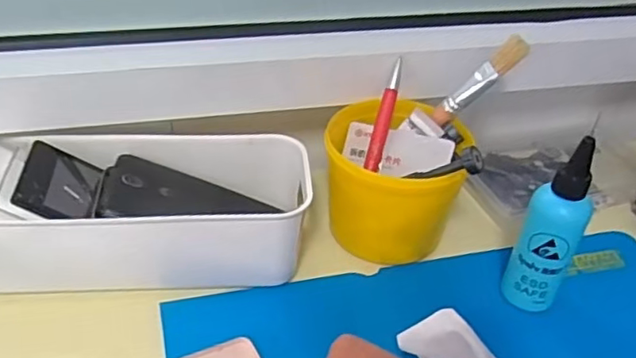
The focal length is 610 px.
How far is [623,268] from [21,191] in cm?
44.4

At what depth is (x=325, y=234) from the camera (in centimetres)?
49.3

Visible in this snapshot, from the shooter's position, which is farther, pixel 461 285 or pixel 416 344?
pixel 461 285

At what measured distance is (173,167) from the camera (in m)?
0.456

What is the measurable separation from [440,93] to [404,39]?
0.240m

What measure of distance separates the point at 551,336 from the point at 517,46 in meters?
0.212

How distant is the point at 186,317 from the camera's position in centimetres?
42.2

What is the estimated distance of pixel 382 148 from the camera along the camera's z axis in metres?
0.477

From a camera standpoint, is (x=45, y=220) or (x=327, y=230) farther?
(x=327, y=230)

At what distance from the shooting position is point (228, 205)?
1.465ft

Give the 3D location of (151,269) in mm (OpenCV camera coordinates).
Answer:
(-120, 65, 432)

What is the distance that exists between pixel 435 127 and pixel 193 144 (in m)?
0.187

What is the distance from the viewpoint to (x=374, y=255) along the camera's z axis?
1.551 ft

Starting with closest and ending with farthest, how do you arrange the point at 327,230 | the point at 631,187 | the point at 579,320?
the point at 579,320 → the point at 327,230 → the point at 631,187

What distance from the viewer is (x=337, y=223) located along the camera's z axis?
482 millimetres

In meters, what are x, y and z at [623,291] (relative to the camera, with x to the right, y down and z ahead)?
(0.231, 0.085, 0.461)

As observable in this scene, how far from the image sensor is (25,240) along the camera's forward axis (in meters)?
0.404

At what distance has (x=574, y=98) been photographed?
0.625 m

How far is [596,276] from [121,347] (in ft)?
1.170

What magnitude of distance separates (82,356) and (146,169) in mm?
138

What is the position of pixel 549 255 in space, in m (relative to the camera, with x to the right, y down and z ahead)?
(0.155, 0.052, 0.409)

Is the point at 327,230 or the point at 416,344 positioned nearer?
the point at 416,344

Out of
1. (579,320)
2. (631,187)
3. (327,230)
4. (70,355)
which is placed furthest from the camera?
(631,187)
